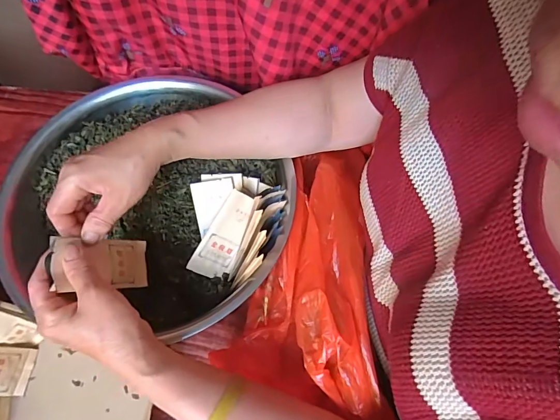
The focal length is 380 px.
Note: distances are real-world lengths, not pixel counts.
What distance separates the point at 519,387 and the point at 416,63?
238mm

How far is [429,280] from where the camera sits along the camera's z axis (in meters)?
0.293

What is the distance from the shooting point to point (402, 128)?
32.6cm

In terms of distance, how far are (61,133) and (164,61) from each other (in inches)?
6.50

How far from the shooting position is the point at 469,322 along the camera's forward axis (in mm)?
241

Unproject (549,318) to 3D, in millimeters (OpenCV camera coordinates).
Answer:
(150, 60, 209)

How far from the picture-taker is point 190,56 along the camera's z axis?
506 millimetres

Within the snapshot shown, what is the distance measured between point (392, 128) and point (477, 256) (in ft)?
0.454

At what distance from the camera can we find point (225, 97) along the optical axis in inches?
19.68

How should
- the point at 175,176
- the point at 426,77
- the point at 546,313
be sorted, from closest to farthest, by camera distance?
the point at 546,313, the point at 426,77, the point at 175,176

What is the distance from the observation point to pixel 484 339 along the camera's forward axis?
0.745 feet

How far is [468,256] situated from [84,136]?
0.457 m

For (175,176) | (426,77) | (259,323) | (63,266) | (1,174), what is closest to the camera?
(426,77)

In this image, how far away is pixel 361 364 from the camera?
34.4 centimetres

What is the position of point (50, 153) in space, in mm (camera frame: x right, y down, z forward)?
(-290, -72, 476)

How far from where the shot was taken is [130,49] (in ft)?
1.630

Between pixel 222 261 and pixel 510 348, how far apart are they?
31.5 cm

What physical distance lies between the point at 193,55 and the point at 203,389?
408mm

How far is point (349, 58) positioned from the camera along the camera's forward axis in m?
0.468

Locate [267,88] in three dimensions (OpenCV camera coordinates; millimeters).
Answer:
(-13, -133, 413)

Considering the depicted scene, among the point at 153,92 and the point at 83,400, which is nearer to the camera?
the point at 83,400

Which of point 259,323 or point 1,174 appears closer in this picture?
point 259,323

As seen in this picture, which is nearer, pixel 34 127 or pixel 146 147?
pixel 146 147
